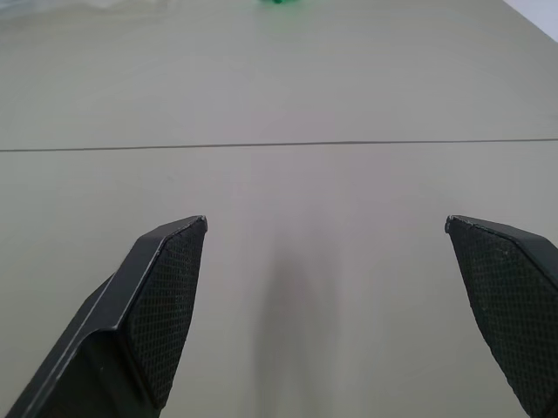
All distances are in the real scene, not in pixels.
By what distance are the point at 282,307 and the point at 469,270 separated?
0.075m

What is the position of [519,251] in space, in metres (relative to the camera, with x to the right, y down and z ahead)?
(0.050, 0.009, 0.070)

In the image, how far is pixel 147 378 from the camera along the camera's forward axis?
0.062 meters

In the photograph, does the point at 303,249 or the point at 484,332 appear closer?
the point at 484,332

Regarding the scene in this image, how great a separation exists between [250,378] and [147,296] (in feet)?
0.250

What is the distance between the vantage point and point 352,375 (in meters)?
0.123

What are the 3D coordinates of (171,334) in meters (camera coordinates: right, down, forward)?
(-0.022, 0.027, 0.073)

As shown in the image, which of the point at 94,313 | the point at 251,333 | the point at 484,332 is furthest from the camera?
the point at 251,333

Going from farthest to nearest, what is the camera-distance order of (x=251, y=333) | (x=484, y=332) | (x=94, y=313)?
(x=251, y=333)
(x=484, y=332)
(x=94, y=313)

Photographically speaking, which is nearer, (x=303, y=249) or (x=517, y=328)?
(x=517, y=328)

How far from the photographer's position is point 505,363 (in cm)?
7.2

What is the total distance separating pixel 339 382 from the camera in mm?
122

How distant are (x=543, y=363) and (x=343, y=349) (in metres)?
0.076

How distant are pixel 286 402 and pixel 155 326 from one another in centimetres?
7.4

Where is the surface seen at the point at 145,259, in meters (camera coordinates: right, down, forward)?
(-0.026, 0.010, 0.068)

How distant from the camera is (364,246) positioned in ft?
0.524

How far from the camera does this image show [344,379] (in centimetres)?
12.3

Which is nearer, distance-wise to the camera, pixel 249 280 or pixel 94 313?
pixel 94 313

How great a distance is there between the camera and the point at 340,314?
0.458 ft

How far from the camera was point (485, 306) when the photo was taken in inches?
3.19

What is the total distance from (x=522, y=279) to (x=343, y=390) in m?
0.077

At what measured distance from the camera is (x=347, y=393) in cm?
11.9
